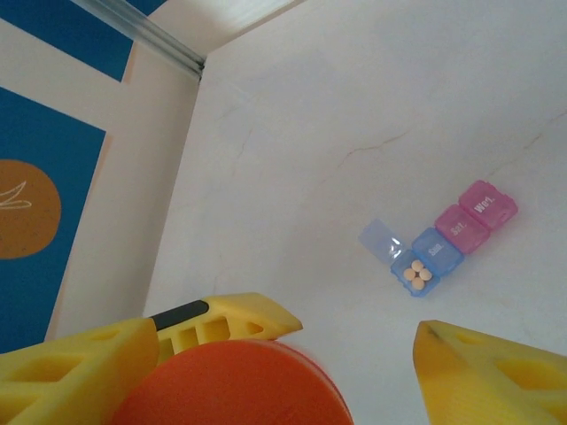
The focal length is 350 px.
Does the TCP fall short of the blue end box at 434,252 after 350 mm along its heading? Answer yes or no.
no
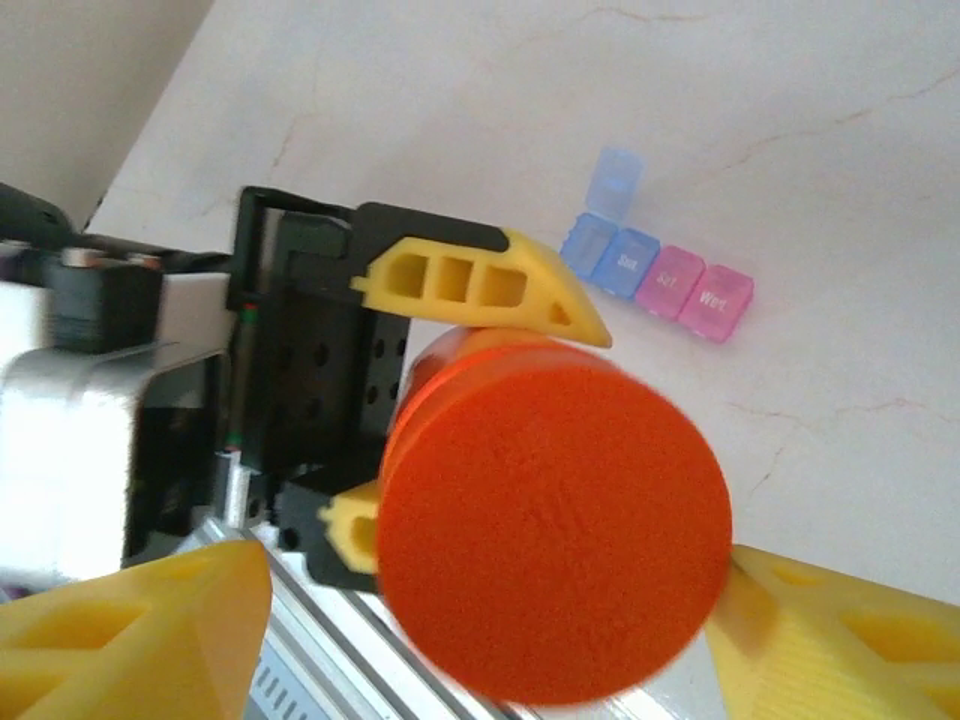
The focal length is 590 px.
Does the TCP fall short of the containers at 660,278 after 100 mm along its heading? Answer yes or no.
yes
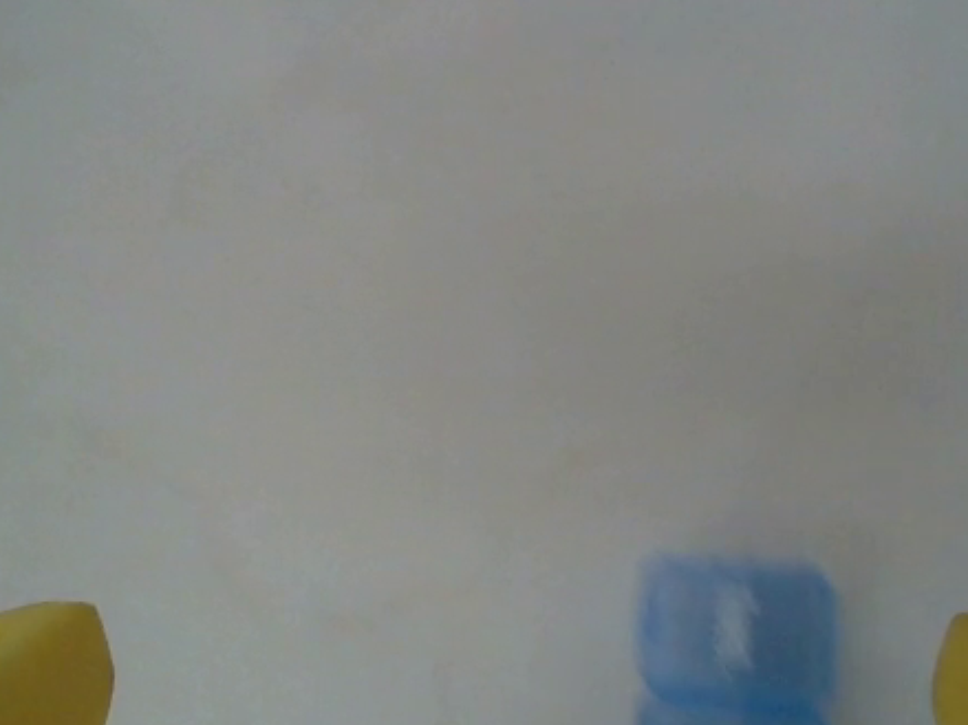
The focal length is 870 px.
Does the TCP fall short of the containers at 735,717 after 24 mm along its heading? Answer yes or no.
yes
